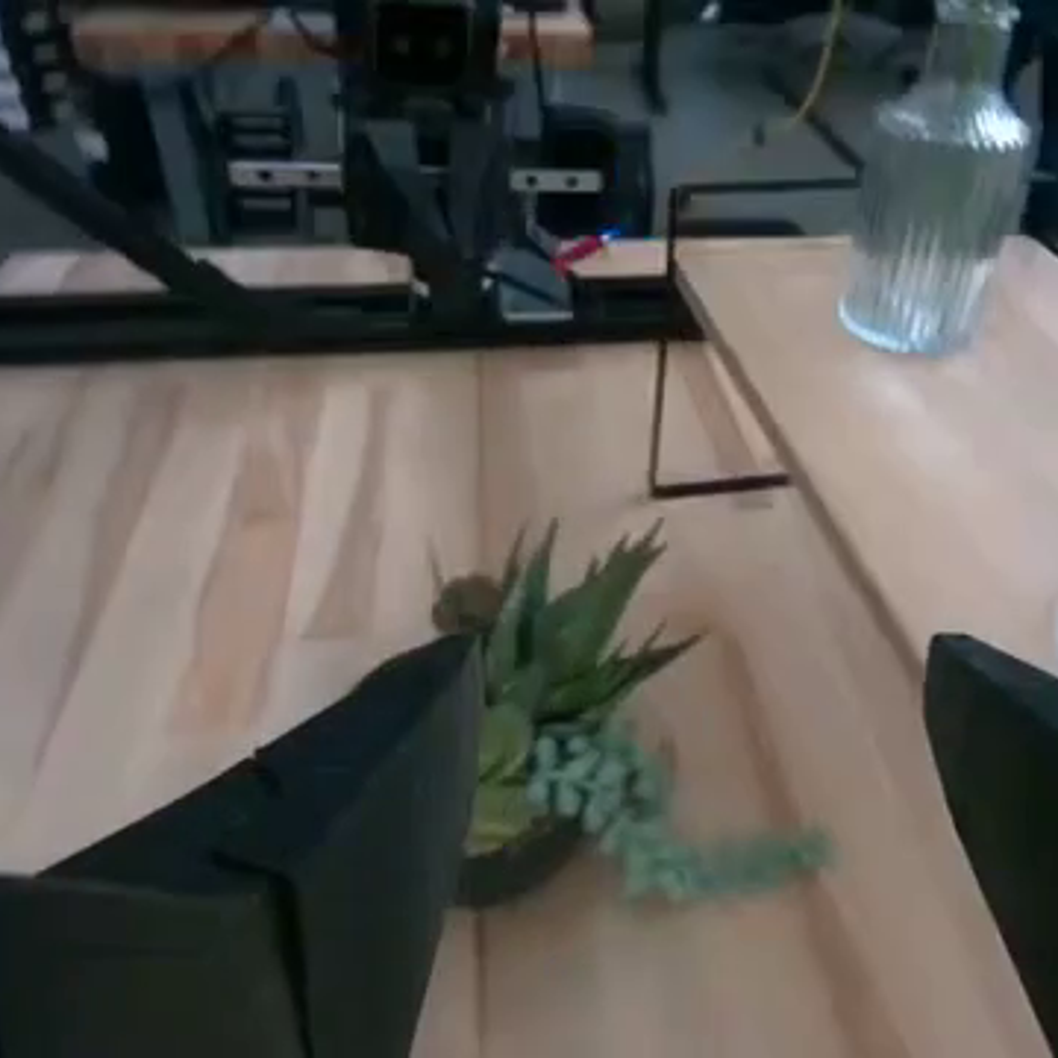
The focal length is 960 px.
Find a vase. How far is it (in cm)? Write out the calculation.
Pixel: (947, 166)
Endpoints: (871, 157), (1020, 193)
Apparent size = sqrt((1020 - 871)**2 + (193 - 157)**2) = 153 px
Actual size ~ 5.8 cm
Distance from the camera = focal length * actual size / apparent size = 960 * 5.8 / 153 = 36.4 cm
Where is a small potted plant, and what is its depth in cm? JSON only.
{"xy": [574, 783], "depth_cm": 32.5}
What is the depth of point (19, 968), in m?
0.037
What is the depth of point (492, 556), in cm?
50.8
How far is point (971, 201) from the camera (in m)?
0.360
